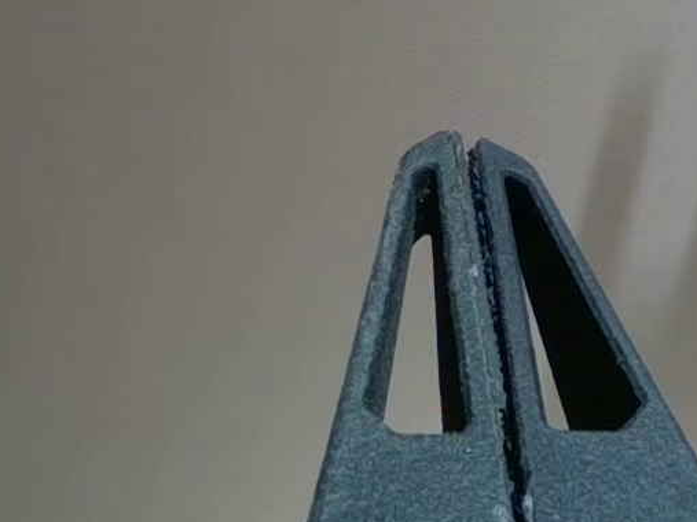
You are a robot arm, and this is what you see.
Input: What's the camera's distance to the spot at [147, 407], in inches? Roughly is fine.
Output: 24 in
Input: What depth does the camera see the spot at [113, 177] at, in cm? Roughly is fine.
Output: 48 cm
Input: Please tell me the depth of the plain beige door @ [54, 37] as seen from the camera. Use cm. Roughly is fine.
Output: 42 cm
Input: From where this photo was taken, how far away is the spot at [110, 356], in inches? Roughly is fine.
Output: 23 in
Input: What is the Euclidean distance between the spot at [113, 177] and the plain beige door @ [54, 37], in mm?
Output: 86 mm
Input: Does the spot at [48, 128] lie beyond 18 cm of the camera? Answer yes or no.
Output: Yes
